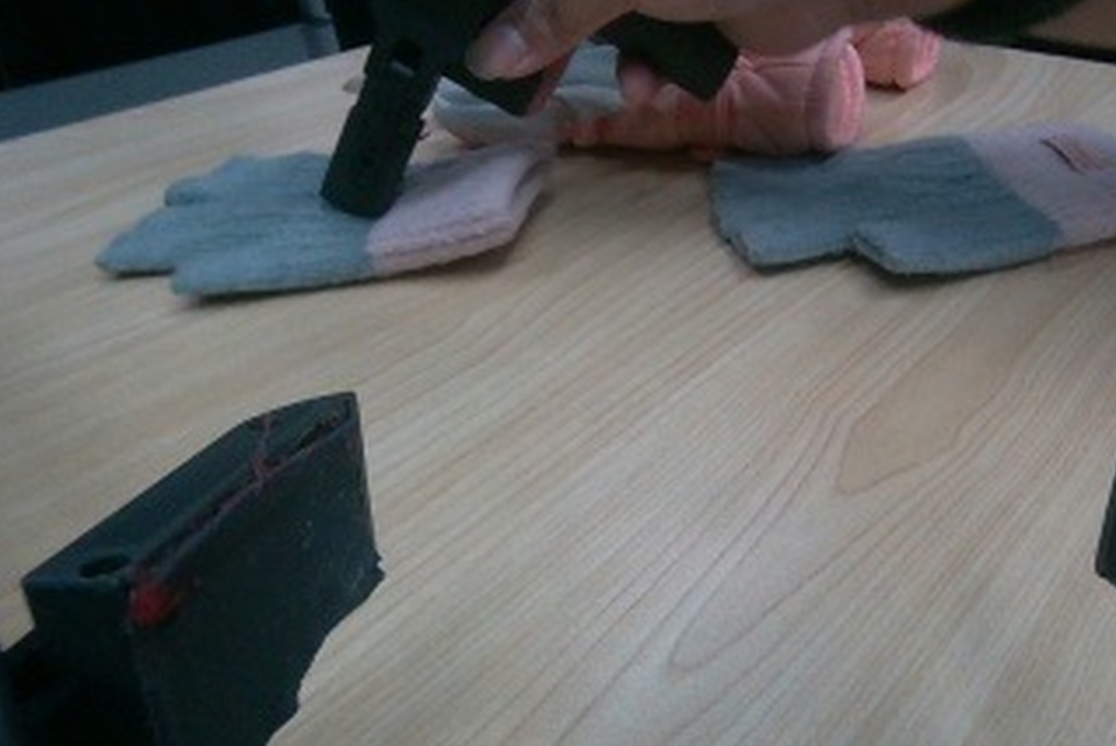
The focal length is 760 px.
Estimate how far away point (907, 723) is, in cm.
13.2
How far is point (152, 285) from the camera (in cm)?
26.9
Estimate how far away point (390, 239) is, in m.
0.258
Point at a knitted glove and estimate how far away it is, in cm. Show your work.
Pixel: (246, 232)
Endpoints: (122, 234), (530, 205)
Size in pixels = √((530 - 122)² + (234 - 205)²) = 409 px
Real size ≈ 15.7 cm
Depth = focal length · real size / size in pixels = 760 · 15.7 / 409 = 29.2 cm
